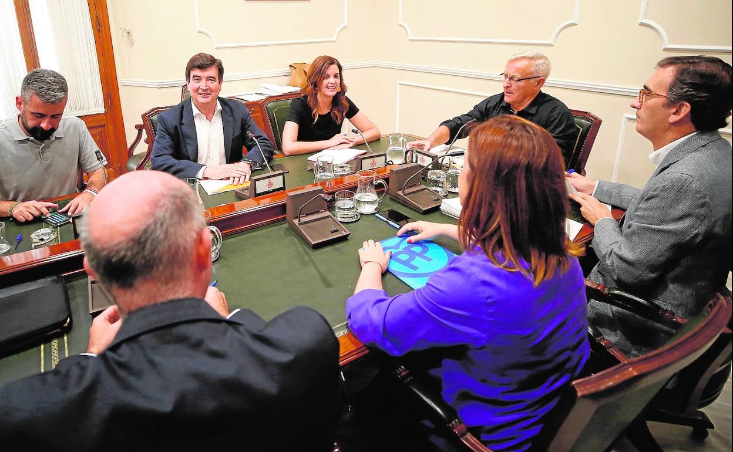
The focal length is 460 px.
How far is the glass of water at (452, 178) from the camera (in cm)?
215.0
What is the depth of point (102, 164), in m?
2.18
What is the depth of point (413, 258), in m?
1.48
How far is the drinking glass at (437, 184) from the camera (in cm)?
209.4
